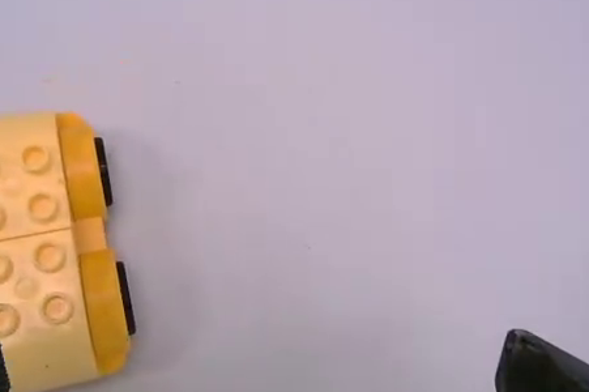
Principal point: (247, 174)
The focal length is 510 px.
Q1. Suppose the fingertips of the gripper sit at the origin. Along the camera axes, x right, y down, z forward, where is the studded yellow car, in metres?
A1. [-0.074, -0.031, 0.066]

